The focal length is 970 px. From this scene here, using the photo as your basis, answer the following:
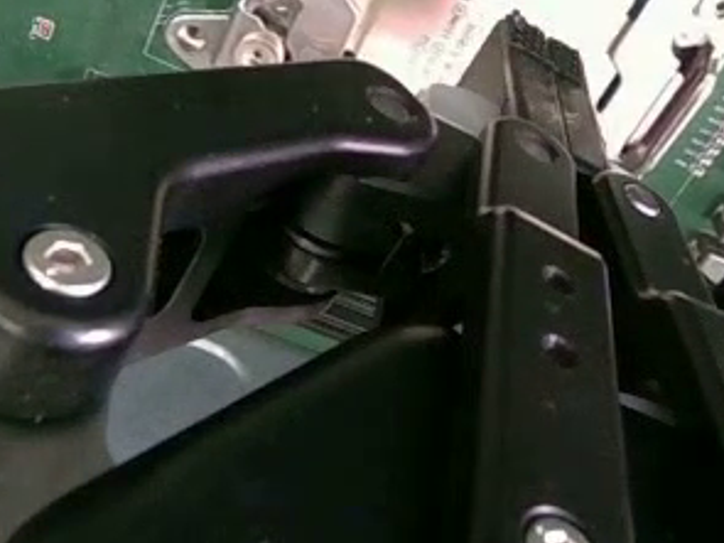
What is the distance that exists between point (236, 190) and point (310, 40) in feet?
0.26

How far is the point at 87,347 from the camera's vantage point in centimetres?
7.2

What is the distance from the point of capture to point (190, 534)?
0.07m

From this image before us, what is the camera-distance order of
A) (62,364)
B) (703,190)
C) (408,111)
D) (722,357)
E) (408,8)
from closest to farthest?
(62,364) → (722,357) → (408,111) → (408,8) → (703,190)

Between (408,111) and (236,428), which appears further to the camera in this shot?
(408,111)

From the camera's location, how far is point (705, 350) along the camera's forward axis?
0.09 metres

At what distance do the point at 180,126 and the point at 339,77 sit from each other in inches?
1.02

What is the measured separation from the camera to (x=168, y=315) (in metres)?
0.10

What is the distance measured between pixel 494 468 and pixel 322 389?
0.054 ft

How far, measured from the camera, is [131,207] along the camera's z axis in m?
0.08

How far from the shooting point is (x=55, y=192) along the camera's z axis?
80mm

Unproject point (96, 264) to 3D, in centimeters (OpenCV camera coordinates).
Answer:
(-2.0, -0.1, 7.6)

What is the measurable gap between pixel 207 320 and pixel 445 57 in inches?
3.16

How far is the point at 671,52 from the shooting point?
0.17m

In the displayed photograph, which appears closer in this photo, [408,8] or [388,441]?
[388,441]

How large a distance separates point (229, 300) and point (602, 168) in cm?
5.5

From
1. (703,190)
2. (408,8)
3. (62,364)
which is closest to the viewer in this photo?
(62,364)

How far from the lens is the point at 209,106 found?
0.321 feet

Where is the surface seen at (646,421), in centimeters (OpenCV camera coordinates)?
(2.7, 1.4, 9.2)

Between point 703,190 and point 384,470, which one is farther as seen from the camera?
point 703,190

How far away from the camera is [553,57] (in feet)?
0.49

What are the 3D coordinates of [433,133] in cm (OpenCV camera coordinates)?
(0.8, -1.6, 11.4)
